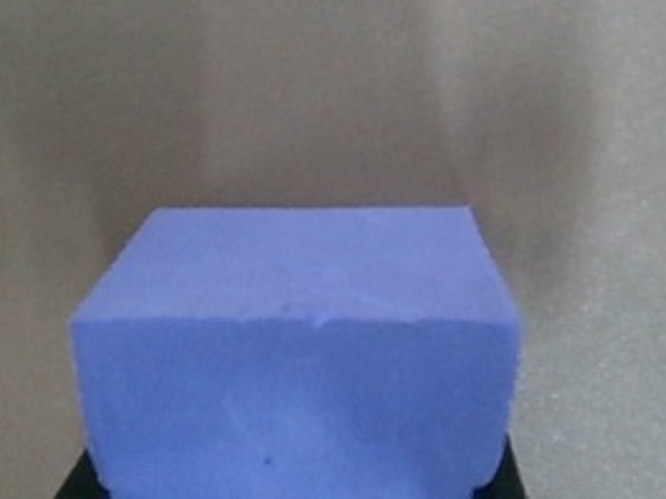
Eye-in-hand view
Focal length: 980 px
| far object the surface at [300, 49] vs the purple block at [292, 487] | surface at [300, 49] |
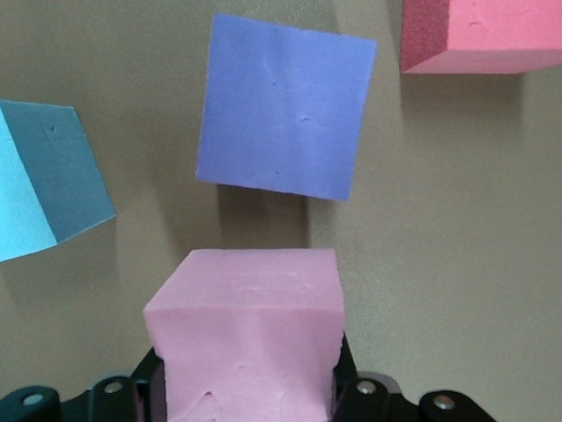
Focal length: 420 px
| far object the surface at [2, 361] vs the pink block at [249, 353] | surface at [2, 361] |
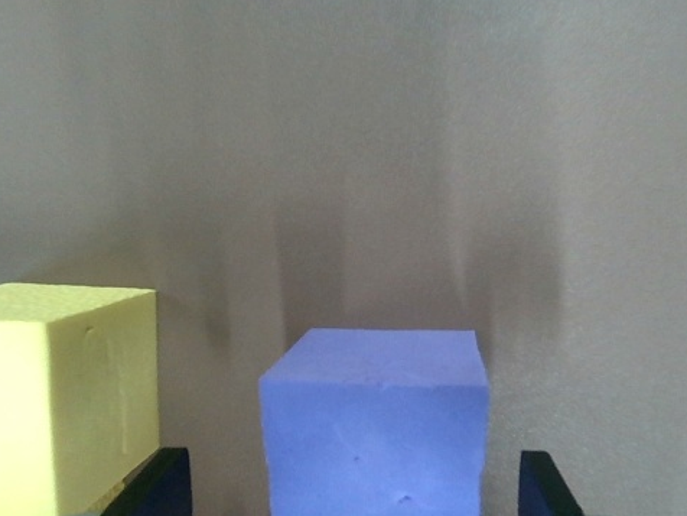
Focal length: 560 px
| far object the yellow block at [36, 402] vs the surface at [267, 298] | surface at [267, 298] |
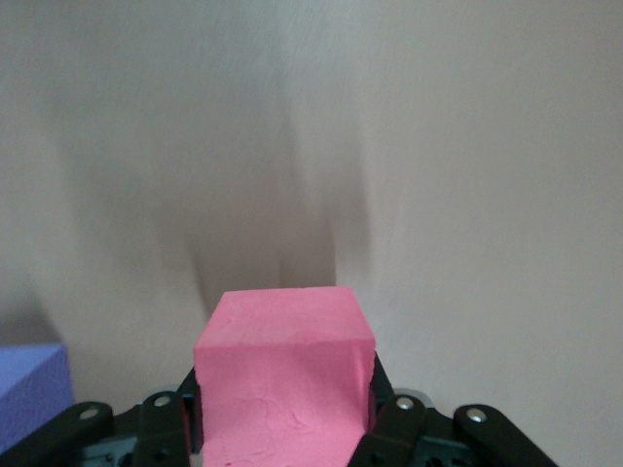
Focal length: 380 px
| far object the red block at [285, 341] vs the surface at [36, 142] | surface at [36, 142] |
